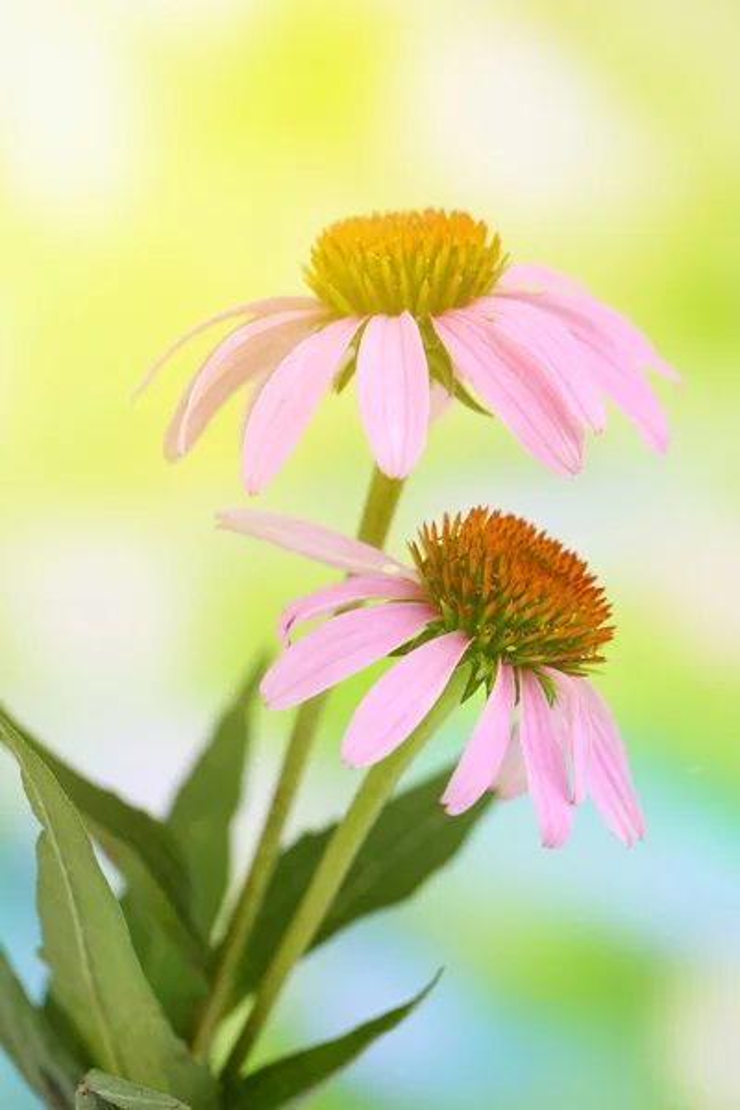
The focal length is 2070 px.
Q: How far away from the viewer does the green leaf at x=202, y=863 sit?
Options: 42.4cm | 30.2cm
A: 42.4cm
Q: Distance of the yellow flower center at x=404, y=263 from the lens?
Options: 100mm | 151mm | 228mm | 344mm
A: 344mm
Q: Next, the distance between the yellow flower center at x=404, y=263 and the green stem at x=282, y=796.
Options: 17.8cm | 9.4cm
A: 9.4cm
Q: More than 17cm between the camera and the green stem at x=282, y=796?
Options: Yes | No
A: Yes
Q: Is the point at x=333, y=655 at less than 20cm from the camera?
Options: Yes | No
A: No
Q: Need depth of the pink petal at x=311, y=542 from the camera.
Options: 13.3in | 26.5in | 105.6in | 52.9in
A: 13.3in
